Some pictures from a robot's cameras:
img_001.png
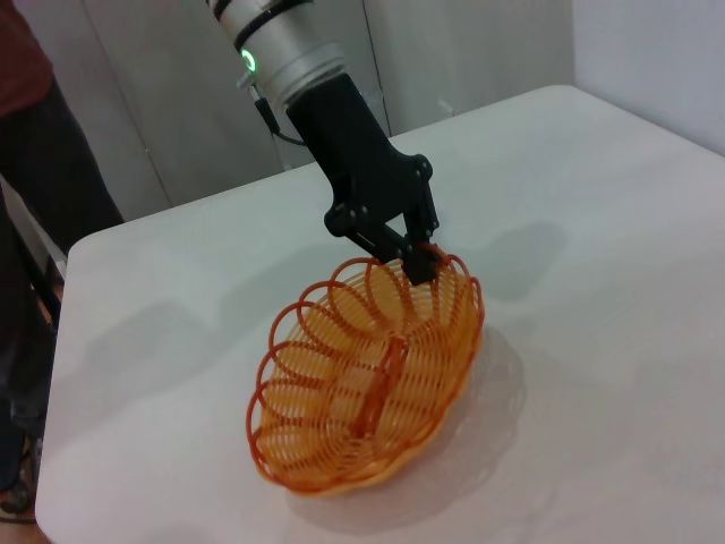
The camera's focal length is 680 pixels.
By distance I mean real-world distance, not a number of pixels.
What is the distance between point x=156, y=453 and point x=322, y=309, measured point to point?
Around 14cm, point to point.
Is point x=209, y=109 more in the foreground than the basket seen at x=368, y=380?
no
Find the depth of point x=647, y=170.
63cm, roughly.
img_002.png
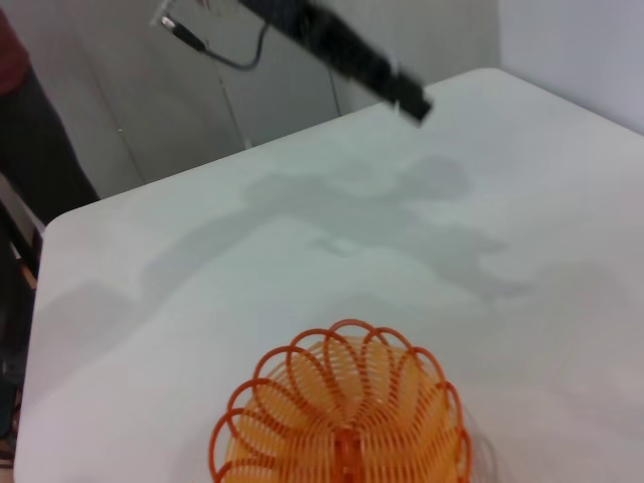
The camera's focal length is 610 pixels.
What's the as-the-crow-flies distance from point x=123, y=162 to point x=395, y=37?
Estimated: 96cm.
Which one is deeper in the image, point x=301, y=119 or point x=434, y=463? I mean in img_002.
Looks like point x=301, y=119.
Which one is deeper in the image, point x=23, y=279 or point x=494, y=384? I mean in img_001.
Point x=23, y=279.
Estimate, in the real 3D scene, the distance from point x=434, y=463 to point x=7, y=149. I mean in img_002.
roughly 112cm
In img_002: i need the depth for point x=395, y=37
I'd say 138cm.
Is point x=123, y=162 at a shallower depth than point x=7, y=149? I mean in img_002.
no
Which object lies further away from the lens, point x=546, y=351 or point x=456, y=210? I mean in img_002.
Farther: point x=456, y=210
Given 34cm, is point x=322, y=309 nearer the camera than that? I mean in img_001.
no
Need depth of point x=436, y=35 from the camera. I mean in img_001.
The camera is 143cm from point x=436, y=35.
